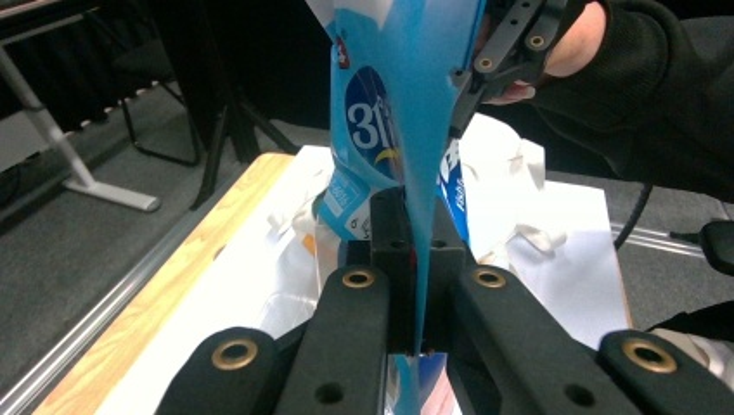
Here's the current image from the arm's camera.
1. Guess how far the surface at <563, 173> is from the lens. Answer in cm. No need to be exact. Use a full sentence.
The z-distance from the camera to the surface at <563, 173> is 149 cm.
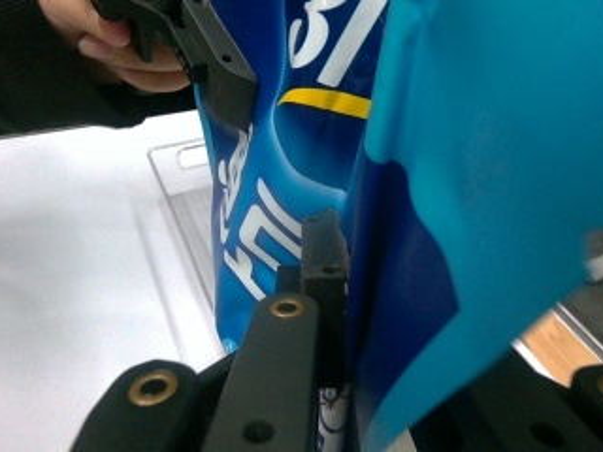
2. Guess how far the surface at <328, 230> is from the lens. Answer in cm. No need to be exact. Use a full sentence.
The z-distance from the camera to the surface at <328, 230> is 10 cm.
